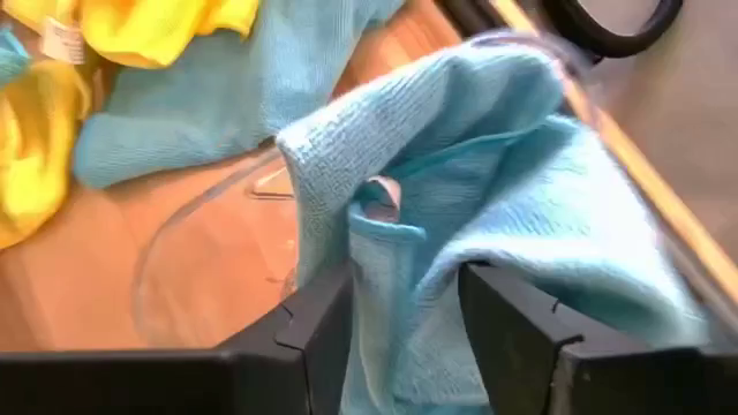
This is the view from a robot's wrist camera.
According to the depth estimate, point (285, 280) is 22.5 cm from the camera.
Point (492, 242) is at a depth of 10.2 cm.
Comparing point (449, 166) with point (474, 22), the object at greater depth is point (474, 22).
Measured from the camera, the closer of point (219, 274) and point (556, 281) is point (556, 281).
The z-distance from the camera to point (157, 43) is 22.0 cm.
